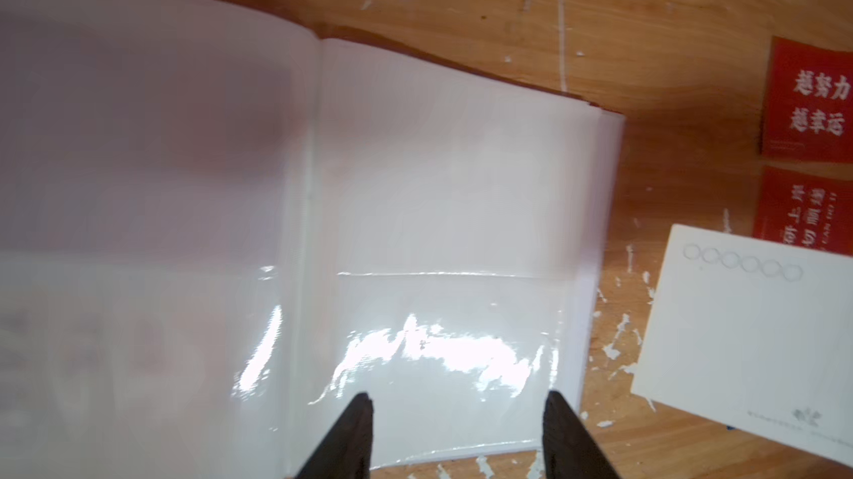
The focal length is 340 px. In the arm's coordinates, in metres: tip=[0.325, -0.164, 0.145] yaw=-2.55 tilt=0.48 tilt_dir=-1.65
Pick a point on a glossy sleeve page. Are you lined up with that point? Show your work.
Glossy sleeve page: pixel (140, 94)
Spot straight below the gripper: (392, 288)
Gap right in the image ≈ -0.115 m
Gap up in the image ≈ 0.099 m
Image right, in the arm's axes = (cos(yaw), sin(yaw)) = (cos(-2.55), sin(-2.55)) = (-0.830, -0.558)
Image up, in the arm's axes = (-sin(yaw), cos(yaw)) = (0.558, -0.830)
Move = gap right * image right + gap up * image up = -0.115 * (-0.830, -0.558) + 0.099 * (0.558, -0.830) = (0.151, -0.018) m
Target = tip + move = (0.325, -0.164) + (0.151, -0.018) = (0.476, -0.182) m
Length of the move = sqrt(0.151^2 + (-0.018)^2) = 0.152 m
Lined up (within 0.02 m)? 0.152 >= 0.02, so no
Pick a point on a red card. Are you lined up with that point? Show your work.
Red card: pixel (823, 85)
Spot straight below the gripper: (392, 288)
Gap right in the image ≈ 0.399 m
Gap up in the image ≈ 0.146 m
Image right, in the arm's axes = (cos(yaw), sin(yaw)) = (cos(-2.55), sin(-2.55)) = (-0.830, -0.558)
Image up, in the arm's axes = (-sin(yaw), cos(yaw)) = (0.558, -0.830)
Move = gap right * image right + gap up * image up = 0.399 * (-0.830, -0.558) + 0.146 * (0.558, -0.830) = (-0.250, -0.344) m
Target = tip + move = (0.325, -0.164) + (-0.250, -0.344) = (0.075, -0.508) m
Length of the move = sqrt((-0.250)^2 + (-0.344)^2) = 0.425 m
Lined up (within 0.02 m)? 0.425 >= 0.02, so no
